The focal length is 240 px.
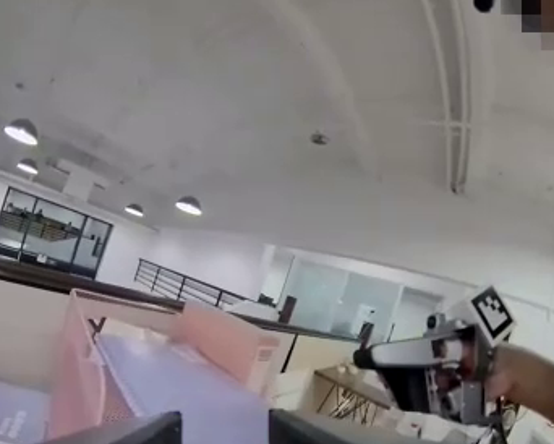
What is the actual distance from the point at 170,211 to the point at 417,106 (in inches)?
219.18

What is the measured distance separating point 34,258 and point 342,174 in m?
7.118

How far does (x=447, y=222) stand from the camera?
3414 millimetres

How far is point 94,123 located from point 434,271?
6.247m

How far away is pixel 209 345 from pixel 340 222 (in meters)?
3.946

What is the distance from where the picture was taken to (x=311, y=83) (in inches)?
114.90

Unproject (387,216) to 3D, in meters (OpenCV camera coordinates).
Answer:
(1.730, -0.139, 3.856)

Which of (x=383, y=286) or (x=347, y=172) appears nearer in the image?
(x=347, y=172)

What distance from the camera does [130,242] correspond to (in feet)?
19.129

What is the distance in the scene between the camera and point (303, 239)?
434.3 centimetres

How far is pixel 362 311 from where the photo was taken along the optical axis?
4.884 m

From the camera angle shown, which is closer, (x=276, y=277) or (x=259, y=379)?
(x=259, y=379)

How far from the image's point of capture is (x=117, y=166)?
5.418m

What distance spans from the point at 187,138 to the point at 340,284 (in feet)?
13.989

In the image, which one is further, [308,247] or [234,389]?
[308,247]

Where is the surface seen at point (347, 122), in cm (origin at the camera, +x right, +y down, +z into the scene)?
(94.2, -133.7, 333.7)

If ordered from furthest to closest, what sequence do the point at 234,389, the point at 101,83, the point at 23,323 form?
1. the point at 101,83
2. the point at 23,323
3. the point at 234,389

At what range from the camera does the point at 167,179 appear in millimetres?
5708

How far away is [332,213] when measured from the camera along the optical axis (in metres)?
4.249

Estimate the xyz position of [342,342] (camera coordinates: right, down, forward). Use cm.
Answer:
(65.5, 108.9, 209.4)

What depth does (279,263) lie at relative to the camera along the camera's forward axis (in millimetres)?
5655

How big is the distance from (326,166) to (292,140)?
0.785m

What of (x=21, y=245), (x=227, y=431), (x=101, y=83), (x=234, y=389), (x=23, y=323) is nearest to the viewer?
(x=227, y=431)
